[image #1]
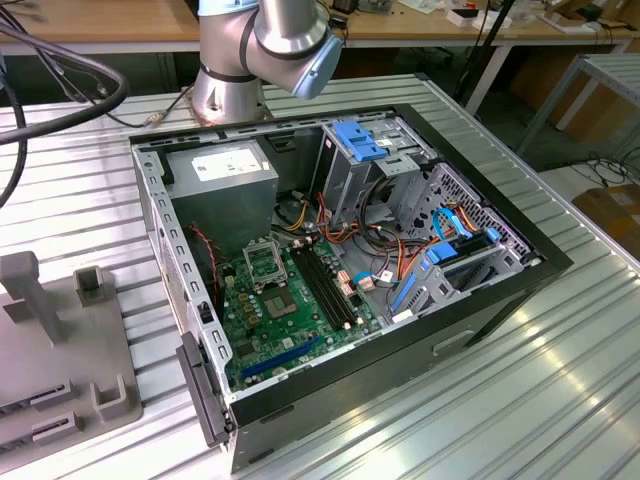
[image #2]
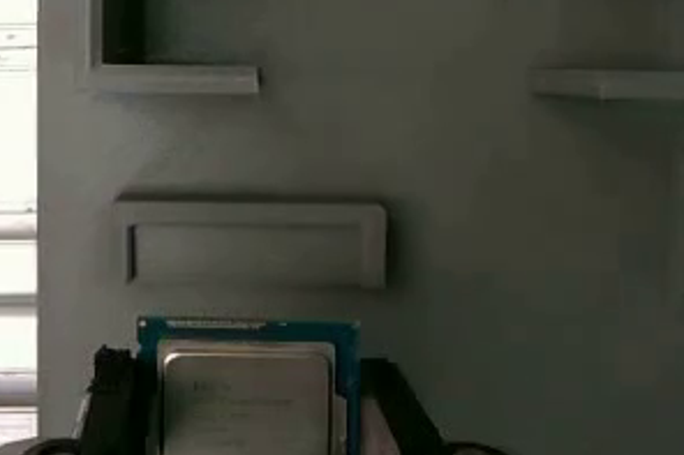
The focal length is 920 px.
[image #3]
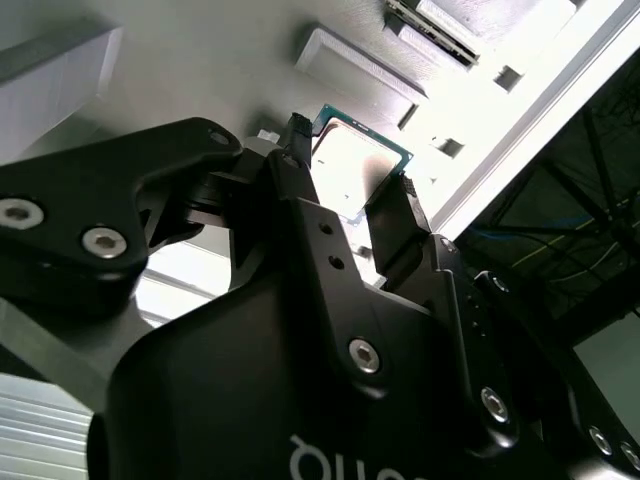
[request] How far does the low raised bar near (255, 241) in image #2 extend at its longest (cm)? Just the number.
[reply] 5.8
